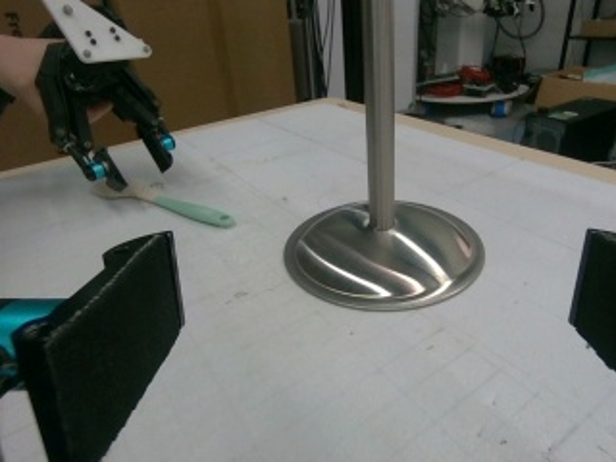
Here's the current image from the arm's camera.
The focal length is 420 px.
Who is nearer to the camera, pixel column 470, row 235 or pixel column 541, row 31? Pixel column 470, row 235.
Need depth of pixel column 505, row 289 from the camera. 26 centimetres.
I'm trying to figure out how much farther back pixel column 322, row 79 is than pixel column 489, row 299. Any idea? 176 centimetres.
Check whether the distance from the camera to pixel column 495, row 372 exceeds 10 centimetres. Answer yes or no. Yes.
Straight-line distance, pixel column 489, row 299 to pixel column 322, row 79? 193 centimetres.
